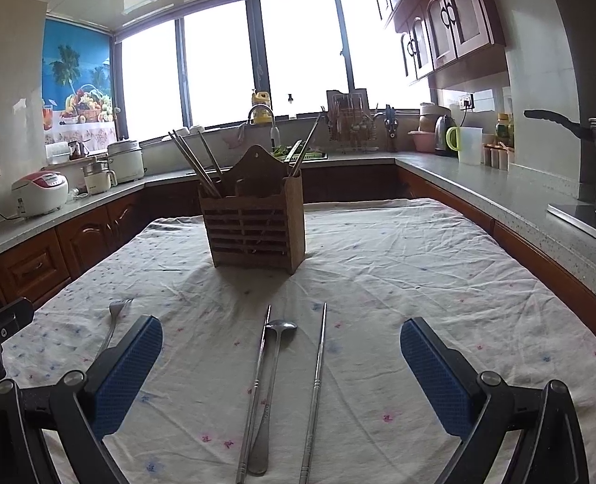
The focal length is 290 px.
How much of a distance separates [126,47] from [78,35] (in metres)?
0.578

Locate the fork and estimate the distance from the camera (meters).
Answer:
(113, 323), 0.308 meters

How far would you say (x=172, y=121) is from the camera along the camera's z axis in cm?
210.5

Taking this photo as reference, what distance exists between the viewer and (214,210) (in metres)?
0.425

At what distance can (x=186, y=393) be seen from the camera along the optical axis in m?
0.213

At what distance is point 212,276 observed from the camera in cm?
42.5

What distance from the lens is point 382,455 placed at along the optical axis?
14.8cm

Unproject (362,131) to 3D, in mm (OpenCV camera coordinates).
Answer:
(406, -678, 1652)

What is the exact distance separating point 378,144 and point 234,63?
129.8cm

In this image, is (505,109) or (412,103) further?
(412,103)

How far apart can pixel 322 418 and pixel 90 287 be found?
1.452 ft

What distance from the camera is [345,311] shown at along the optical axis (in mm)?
319

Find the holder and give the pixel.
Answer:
(255,220)

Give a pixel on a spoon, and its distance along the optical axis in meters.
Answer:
(271, 386), 0.223 meters

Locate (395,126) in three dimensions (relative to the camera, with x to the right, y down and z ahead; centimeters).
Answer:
(61.2, -70.7, 161.0)

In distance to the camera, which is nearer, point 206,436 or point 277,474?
point 277,474

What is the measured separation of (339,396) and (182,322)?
205mm

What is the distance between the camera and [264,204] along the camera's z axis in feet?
1.291

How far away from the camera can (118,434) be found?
0.520 feet

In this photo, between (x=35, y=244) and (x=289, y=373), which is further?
(x=35, y=244)
